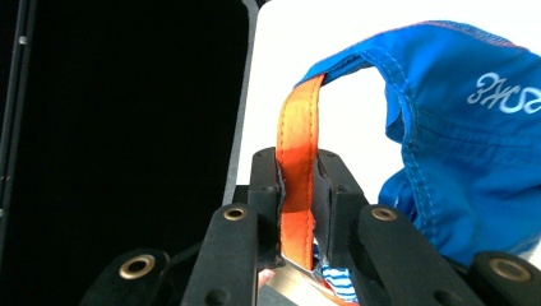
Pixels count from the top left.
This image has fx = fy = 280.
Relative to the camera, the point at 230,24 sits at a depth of 117.7 centimetres.
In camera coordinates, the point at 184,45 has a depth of 105.5 centimetres.
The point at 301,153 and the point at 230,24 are 122.3 centimetres apart.
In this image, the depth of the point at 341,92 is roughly 45.4 centimetres.
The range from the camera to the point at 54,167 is 86.1 centimetres.
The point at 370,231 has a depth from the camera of 6.4 centimetres.
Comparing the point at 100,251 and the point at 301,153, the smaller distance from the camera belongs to the point at 301,153.
